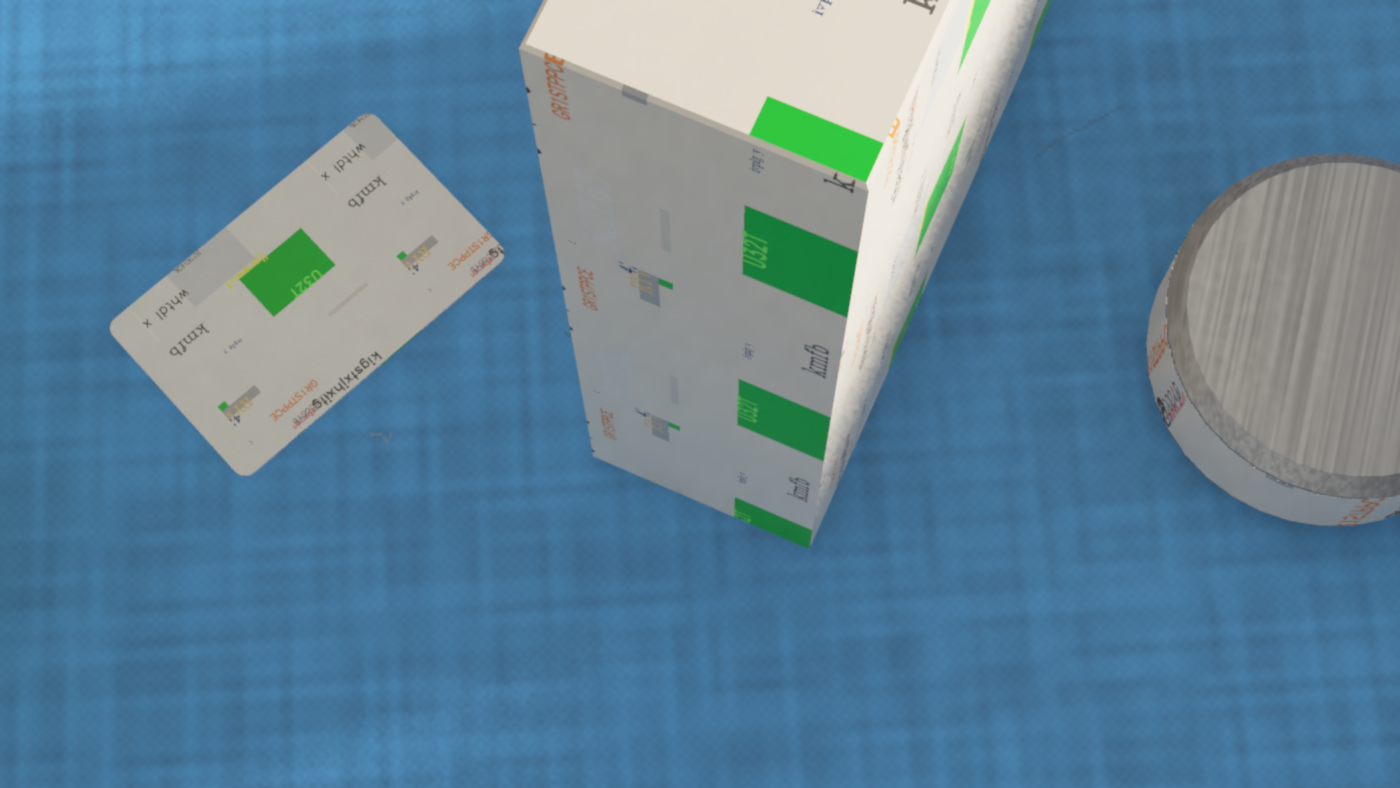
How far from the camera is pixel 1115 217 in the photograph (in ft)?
1.94

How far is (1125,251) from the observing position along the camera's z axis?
1.926 ft

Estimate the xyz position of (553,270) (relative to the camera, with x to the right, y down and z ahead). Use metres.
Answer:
(-0.037, -0.031, 0.587)

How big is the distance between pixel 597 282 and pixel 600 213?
0.04m

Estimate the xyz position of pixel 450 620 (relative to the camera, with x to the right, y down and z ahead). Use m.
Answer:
(-0.059, 0.054, 0.561)

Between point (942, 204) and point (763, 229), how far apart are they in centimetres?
14.6

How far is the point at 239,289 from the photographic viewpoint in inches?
23.02

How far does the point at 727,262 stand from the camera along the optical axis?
402 mm

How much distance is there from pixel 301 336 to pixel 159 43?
3.53 inches

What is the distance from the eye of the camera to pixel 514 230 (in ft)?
1.94

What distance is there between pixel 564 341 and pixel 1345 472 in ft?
0.62

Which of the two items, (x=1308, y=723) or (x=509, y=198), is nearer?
(x=1308, y=723)

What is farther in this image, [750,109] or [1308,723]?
[1308,723]

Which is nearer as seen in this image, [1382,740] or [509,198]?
[1382,740]

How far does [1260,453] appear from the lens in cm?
53.7

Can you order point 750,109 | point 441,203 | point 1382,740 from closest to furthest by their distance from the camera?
point 750,109
point 1382,740
point 441,203

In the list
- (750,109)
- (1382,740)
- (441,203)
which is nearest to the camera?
(750,109)

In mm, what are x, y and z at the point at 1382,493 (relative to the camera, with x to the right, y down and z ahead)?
(155, 23, 536)

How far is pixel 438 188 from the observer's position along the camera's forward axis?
0.59 m

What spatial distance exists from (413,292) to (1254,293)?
204 mm

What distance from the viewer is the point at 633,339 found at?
467 millimetres

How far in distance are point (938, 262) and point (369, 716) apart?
0.585 ft

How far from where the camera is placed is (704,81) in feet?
1.15
